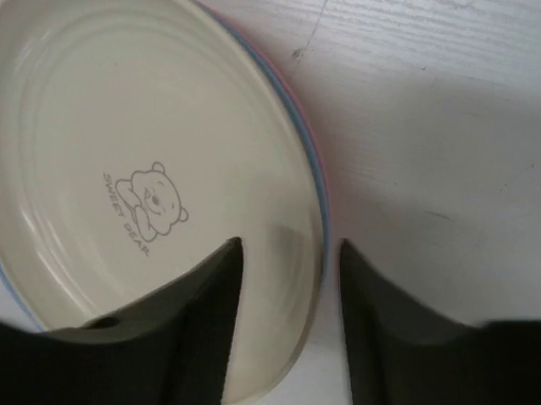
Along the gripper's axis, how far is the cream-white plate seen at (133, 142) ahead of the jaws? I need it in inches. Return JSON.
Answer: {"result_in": 2.6}
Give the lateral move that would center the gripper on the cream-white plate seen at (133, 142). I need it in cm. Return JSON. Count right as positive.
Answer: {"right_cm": -7.8}
